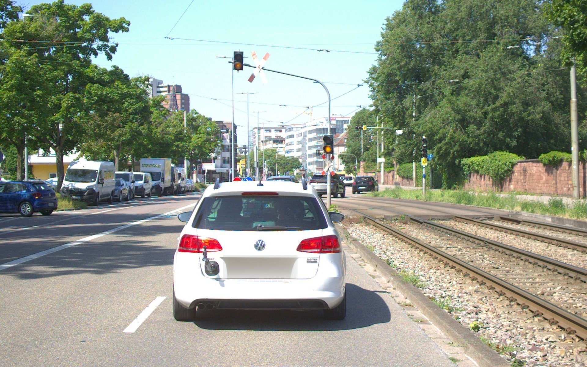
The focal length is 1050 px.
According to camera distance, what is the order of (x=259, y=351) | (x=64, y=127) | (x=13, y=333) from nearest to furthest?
(x=259, y=351), (x=13, y=333), (x=64, y=127)

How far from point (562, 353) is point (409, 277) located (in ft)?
17.9

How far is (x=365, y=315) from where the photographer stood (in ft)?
37.2

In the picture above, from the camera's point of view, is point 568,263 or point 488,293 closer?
point 488,293

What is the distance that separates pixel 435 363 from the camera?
333 inches

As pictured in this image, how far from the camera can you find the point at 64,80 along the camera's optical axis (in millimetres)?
63288

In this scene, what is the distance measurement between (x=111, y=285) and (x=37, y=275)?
188 cm

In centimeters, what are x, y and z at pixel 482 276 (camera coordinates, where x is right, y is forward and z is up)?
(284, 1558, -142)

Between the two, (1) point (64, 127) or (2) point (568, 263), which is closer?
(2) point (568, 263)

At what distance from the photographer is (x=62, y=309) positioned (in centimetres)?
1171

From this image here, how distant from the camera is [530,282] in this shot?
1515cm

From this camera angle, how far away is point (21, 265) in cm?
1707

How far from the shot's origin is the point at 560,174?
2165 inches

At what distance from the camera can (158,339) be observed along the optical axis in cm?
971

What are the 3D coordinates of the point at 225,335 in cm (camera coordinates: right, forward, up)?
(-62, 990, -146)

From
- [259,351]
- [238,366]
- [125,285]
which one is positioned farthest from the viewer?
[125,285]

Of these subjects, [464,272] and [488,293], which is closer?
[488,293]

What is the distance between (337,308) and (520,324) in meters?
2.49

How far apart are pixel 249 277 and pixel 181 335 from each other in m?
0.88

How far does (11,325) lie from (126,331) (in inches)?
51.1

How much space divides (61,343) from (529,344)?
4.21 m

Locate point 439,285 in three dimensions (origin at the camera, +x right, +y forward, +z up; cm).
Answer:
(206, 1460, -146)

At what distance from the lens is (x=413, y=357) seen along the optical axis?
28.5 ft
